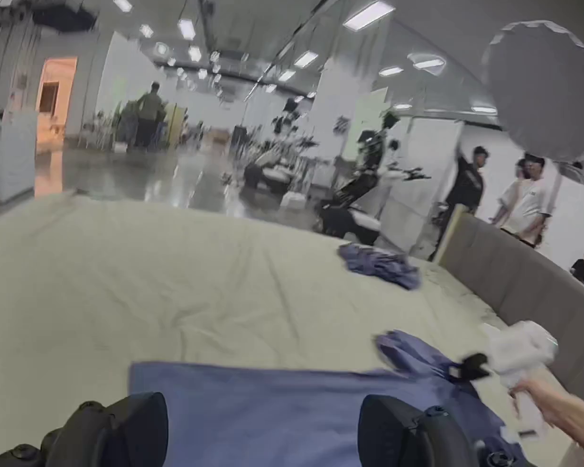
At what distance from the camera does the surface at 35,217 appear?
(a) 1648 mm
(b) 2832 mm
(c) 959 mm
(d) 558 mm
d
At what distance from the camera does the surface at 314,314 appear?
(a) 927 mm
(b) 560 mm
b
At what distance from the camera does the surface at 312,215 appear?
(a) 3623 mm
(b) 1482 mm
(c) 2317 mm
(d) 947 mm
a
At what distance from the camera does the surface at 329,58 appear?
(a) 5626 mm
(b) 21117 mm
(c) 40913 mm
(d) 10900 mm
a
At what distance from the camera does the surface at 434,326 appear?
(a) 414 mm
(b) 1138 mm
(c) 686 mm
c
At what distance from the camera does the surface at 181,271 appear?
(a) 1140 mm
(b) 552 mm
b
